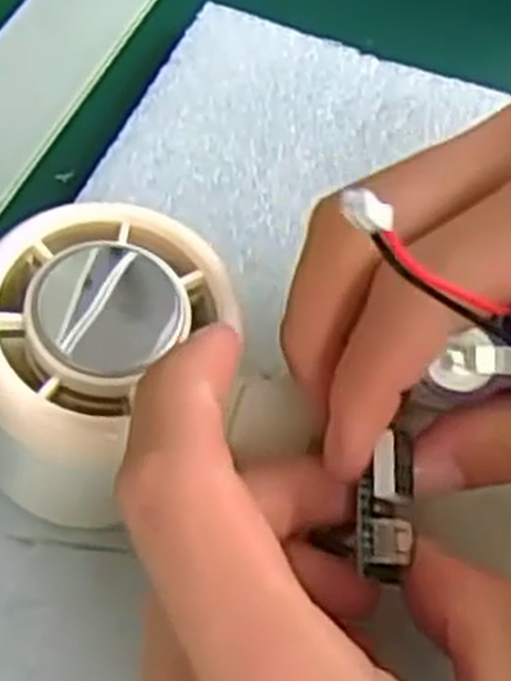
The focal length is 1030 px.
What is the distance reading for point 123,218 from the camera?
21.7 cm

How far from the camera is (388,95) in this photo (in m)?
0.313

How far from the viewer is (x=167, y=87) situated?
30.9 centimetres

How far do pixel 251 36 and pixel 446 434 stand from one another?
17.0 centimetres

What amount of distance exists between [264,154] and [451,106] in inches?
2.38

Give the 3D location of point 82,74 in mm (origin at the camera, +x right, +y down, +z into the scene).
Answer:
(-56, -86, 322)

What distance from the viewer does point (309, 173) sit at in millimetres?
298

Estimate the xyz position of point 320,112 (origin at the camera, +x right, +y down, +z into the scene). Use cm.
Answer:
(2.0, -7.0, 30.9)

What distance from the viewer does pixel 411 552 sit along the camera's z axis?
20.3 cm

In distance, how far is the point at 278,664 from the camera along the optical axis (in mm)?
144

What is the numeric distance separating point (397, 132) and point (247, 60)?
2.07 inches

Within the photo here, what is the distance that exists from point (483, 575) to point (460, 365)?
39 millimetres

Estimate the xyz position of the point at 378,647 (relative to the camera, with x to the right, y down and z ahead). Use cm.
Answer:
(2.4, 5.9, 20.8)

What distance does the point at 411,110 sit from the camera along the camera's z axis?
310 mm

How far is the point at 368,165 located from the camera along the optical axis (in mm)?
302

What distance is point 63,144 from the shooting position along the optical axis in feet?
1.016
